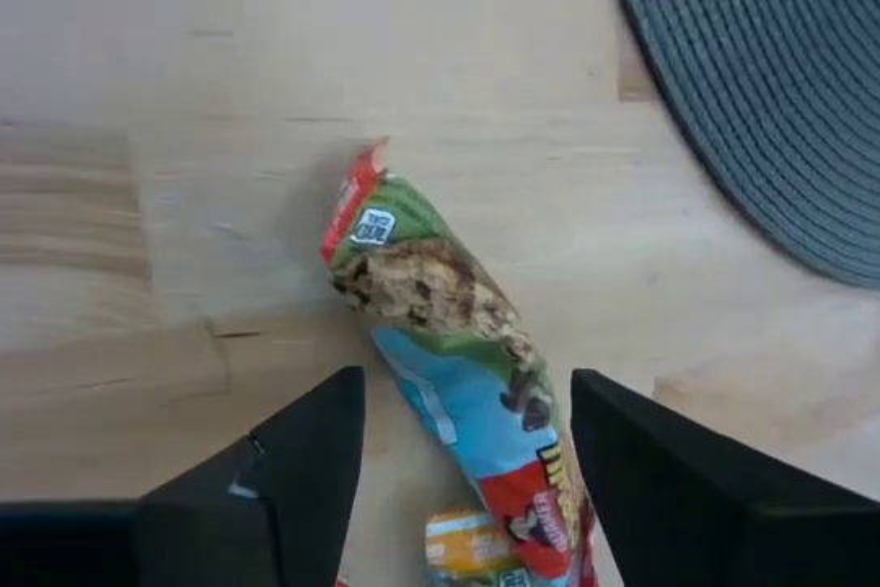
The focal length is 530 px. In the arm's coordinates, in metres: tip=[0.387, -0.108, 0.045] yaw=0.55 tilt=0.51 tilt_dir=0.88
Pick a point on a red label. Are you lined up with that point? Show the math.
Red label: at (362, 176)
Spot straight below the gripper: (437, 372)
Gap right in the image: about -0.013 m
Gap up in the image: about 0.043 m
Image right, in the arm's axes = (cos(yaw), sin(yaw)) = (cos(0.55), sin(0.55)) = (0.853, 0.523)
Image up, in the arm's axes = (-sin(yaw), cos(yaw)) = (-0.523, 0.853)
Move = gap right * image right + gap up * image up = -0.013 * (0.853, 0.523) + 0.043 * (-0.523, 0.853) = (-0.034, 0.030) m
New position = tip + move = (0.387, -0.108) + (-0.034, 0.030) = (0.353, -0.078) m
Distance to move = sqrt((-0.034)^2 + 0.030^2) = 0.045 m
Lined up (within 0.02 m)? 0.045 >= 0.02, so no
